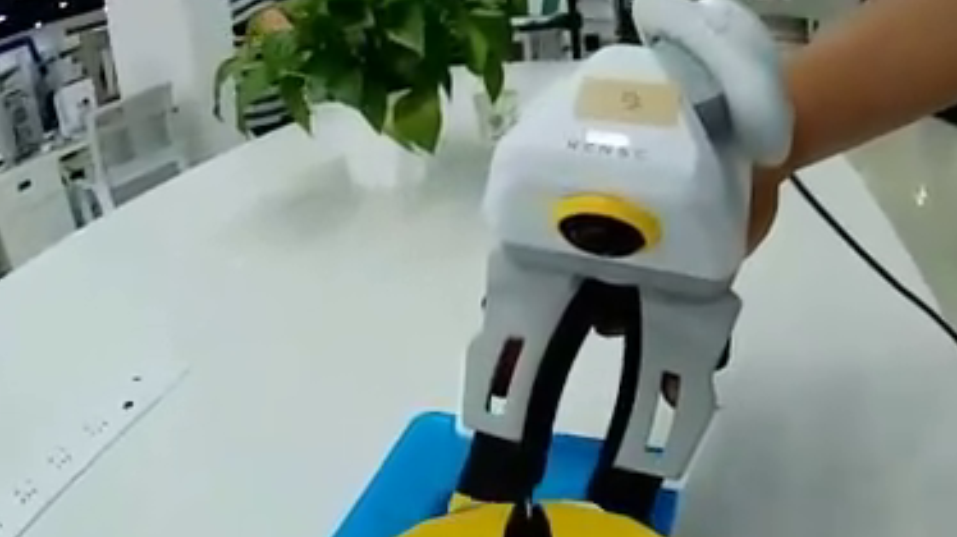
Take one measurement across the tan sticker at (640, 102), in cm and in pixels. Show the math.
Physical size ≈ 2.5 cm
Edges: (579, 97), (679, 106)
Size in pixels = sqrt((679 - 579)^2 + (106 - 97)^2) = 100 px
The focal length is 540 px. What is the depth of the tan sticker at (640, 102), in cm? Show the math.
Depth = focal length * physical size / size in pixels = 540 * 2.5 / 100 = 13.5 cm
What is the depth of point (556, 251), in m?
0.163
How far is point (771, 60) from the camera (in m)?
0.125
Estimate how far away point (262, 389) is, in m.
0.342
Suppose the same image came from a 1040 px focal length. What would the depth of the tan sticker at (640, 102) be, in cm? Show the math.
Depth = focal length * physical size / size in pixels = 1040 * 2.5 / 100 = 26.0 cm
